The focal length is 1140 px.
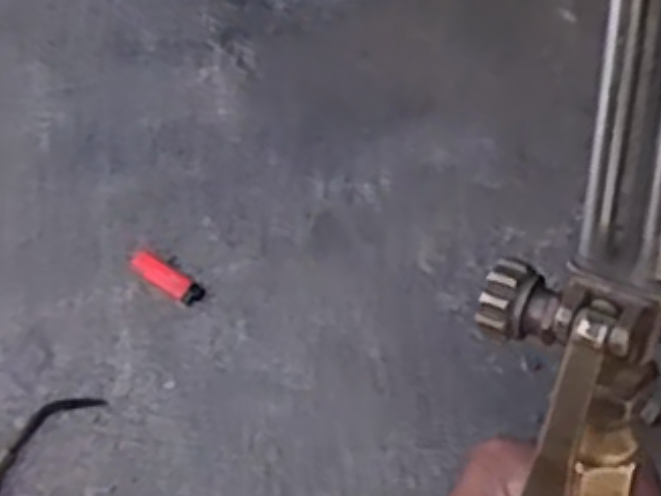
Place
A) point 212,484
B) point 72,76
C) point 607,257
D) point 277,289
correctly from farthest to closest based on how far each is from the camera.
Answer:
point 72,76 → point 277,289 → point 212,484 → point 607,257

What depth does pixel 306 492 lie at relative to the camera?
95.6 centimetres

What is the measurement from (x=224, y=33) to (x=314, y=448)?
0.518 metres

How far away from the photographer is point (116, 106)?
1.228 meters

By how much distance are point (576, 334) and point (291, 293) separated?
841mm

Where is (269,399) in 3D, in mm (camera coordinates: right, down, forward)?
(-54, 136, 1016)

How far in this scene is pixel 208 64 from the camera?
1254mm

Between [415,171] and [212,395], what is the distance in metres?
0.317

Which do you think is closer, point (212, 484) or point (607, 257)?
point (607, 257)

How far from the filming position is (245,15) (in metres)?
1.305

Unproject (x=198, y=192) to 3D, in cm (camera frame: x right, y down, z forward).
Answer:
(-13.2, -5.5, 115.8)

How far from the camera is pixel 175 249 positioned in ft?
3.653

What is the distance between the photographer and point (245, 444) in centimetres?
98.6

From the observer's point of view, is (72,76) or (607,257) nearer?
(607,257)

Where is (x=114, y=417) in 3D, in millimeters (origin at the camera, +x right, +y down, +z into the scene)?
(-189, 150, 1009)

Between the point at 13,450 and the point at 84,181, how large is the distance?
0.302 meters

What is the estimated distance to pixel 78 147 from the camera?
119.5cm

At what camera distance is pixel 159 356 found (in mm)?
1045

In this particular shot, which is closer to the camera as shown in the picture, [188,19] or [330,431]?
[330,431]

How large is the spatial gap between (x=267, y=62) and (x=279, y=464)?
484mm

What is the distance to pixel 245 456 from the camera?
3.212 ft

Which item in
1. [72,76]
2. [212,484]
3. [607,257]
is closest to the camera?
[607,257]

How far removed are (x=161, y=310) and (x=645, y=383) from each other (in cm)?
81.8
